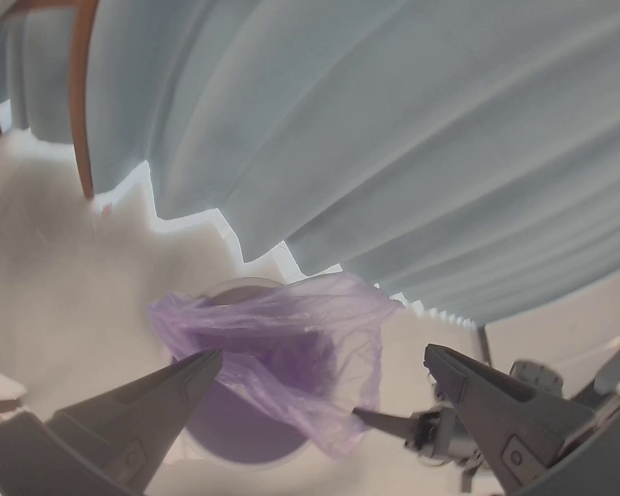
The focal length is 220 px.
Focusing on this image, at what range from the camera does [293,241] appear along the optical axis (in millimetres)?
531

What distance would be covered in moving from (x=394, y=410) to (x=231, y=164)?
941mm

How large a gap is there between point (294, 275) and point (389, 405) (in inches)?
24.58

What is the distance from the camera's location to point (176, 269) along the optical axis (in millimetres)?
425

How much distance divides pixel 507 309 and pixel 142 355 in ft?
6.290

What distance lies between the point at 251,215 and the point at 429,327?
1097 millimetres

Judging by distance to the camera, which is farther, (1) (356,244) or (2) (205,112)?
(1) (356,244)

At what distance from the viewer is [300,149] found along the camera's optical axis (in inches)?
12.08

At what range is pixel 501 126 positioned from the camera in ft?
0.737

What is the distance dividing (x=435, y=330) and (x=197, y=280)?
1206 mm

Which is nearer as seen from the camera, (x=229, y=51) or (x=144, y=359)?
(x=229, y=51)

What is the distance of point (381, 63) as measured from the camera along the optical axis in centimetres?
18.7

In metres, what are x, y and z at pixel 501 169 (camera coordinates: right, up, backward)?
(0.294, 0.120, -0.250)

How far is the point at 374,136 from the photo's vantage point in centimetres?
23.3

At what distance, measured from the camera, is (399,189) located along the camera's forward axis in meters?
0.351

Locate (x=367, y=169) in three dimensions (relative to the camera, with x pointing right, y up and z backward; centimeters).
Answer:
(7.3, 10.1, -26.1)

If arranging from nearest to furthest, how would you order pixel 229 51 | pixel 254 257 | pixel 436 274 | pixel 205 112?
pixel 229 51
pixel 205 112
pixel 254 257
pixel 436 274

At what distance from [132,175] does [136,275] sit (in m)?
0.229

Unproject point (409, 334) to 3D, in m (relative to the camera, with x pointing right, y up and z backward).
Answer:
(0.459, -0.402, -0.908)

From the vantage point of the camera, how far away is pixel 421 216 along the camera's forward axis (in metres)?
0.349

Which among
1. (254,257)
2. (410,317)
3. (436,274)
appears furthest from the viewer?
(410,317)

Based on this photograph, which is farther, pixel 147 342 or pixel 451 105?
pixel 147 342

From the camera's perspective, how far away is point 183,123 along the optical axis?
0.851 feet
